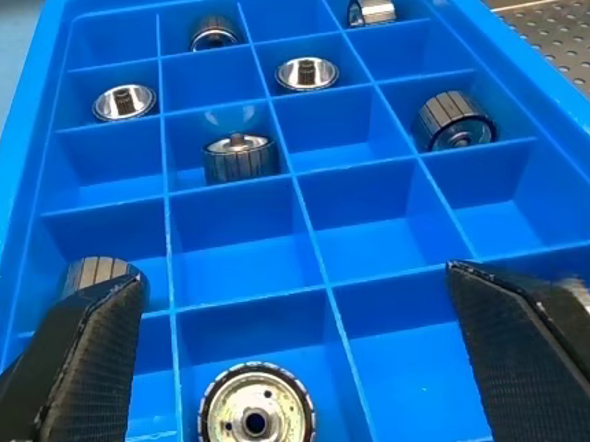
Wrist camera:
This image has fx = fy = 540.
If I drew a straight line from the spot at (571, 386) to the spot at (579, 258), how long would it be? In centimetres, please. Reply in plain English.
Best guess: 14.0 centimeters.
Less than 12 centimeters between the lens and the spot at (571, 386)?
yes
Checking: how far is the spot at (586, 26) from my camera right now? In centimetres, please. Reply in plain English.
37.4 centimeters from the camera.
